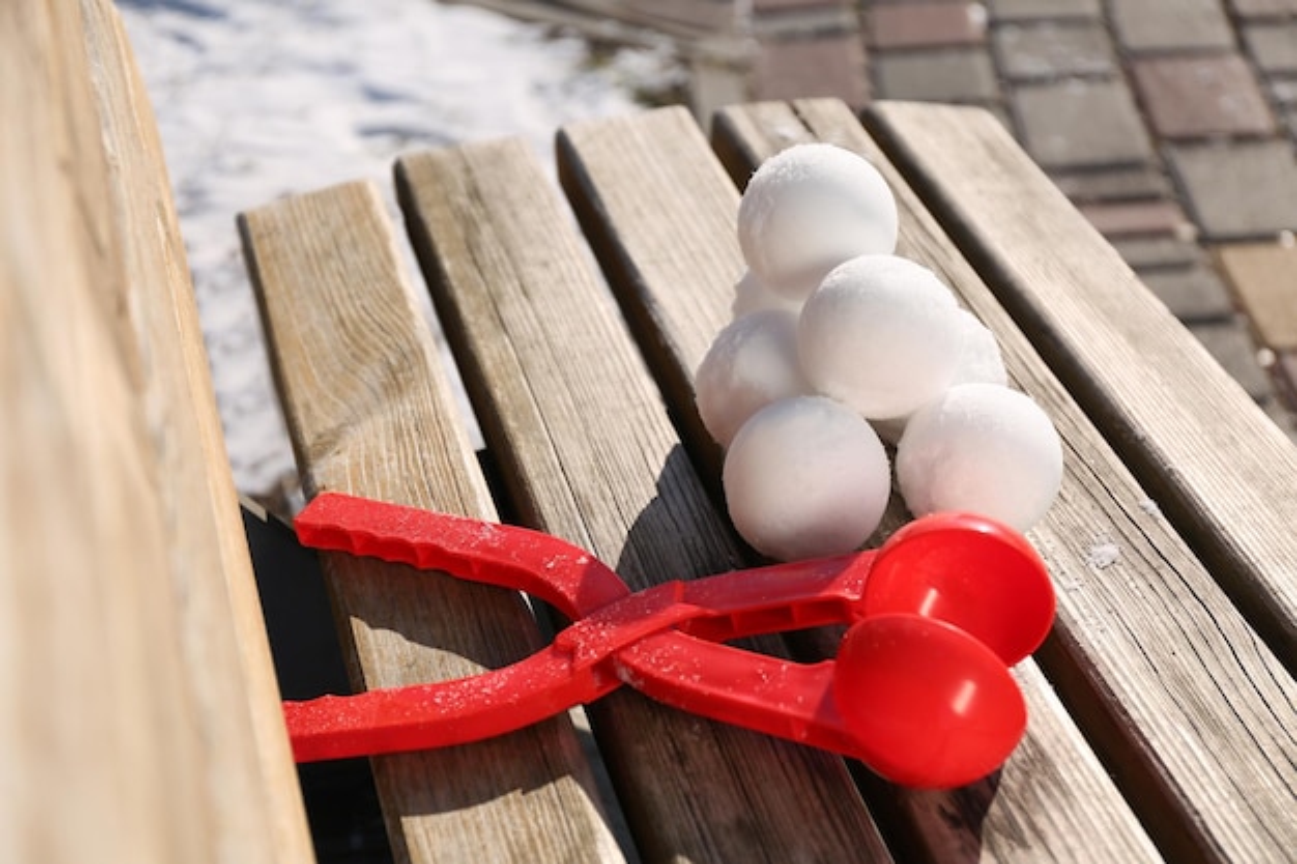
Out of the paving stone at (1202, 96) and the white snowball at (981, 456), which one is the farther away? The paving stone
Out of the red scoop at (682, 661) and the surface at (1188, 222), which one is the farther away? The surface at (1188, 222)
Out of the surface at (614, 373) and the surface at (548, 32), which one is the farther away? The surface at (548, 32)
